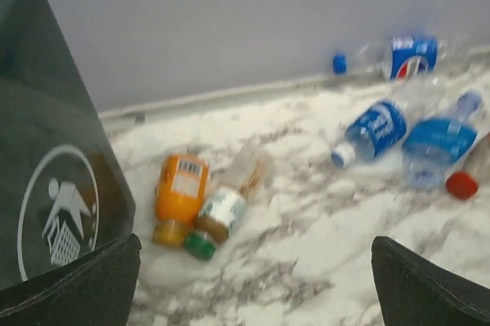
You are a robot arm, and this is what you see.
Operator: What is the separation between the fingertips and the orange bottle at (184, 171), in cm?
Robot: 37.9
